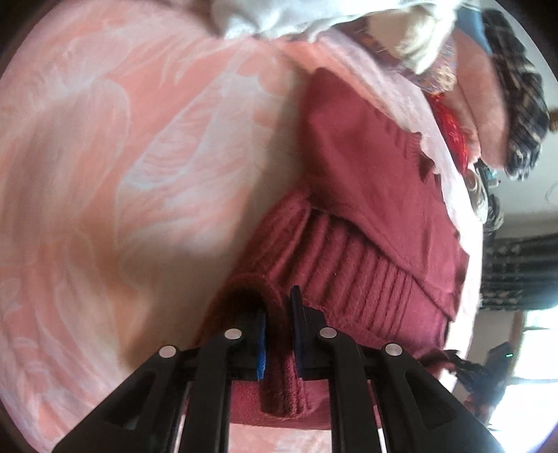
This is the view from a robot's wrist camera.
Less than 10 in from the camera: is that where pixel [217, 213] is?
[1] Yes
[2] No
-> [1] Yes
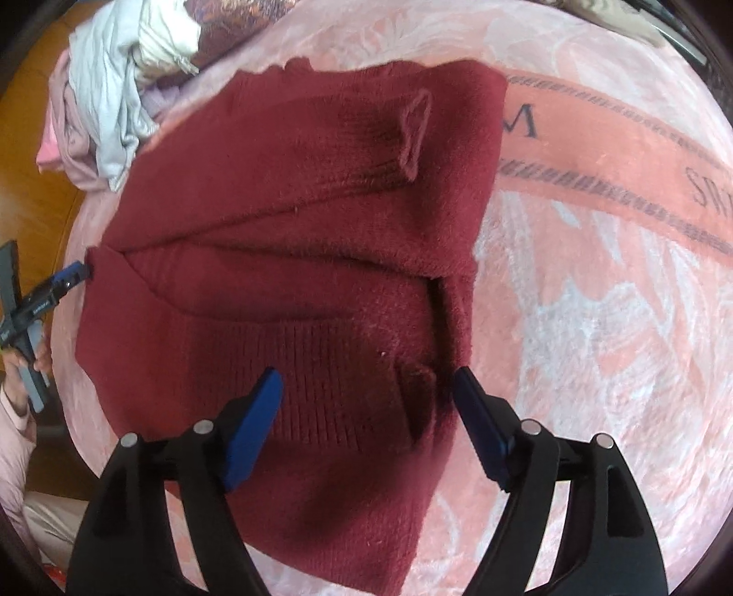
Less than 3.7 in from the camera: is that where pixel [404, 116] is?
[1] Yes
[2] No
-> [2] No
